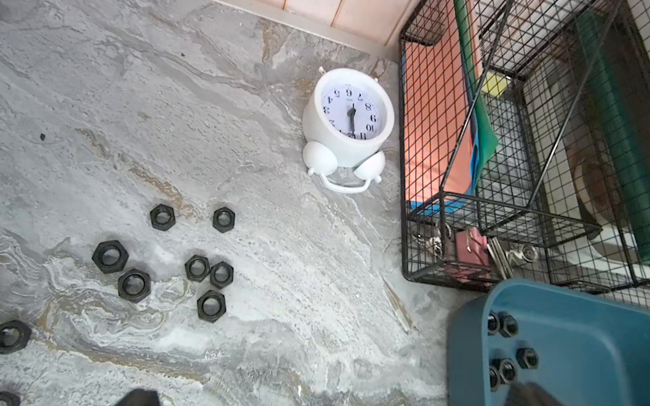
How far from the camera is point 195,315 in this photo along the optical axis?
28.8 centimetres

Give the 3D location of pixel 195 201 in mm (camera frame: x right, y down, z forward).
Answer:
(-111, -1, 318)

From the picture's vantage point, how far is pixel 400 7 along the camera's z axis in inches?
17.20

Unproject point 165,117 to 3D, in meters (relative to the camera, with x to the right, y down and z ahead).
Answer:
(-0.144, -0.073, 0.334)

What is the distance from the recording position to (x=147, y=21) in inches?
14.25

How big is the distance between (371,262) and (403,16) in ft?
0.958

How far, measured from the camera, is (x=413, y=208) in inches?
14.66

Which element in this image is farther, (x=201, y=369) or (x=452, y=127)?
(x=452, y=127)

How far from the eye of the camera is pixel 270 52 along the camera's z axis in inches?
15.60

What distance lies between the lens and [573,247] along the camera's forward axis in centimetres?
38.2

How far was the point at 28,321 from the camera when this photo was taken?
25.6cm

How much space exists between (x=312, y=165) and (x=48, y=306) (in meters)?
0.227

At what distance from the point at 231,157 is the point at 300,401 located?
7.96 inches

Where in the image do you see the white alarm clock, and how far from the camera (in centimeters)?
[352,109], 36.2 centimeters

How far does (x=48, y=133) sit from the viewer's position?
30.0 centimetres

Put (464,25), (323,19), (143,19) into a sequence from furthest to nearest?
(323,19)
(143,19)
(464,25)

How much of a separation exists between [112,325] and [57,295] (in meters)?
0.043

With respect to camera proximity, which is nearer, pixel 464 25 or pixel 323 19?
pixel 464 25
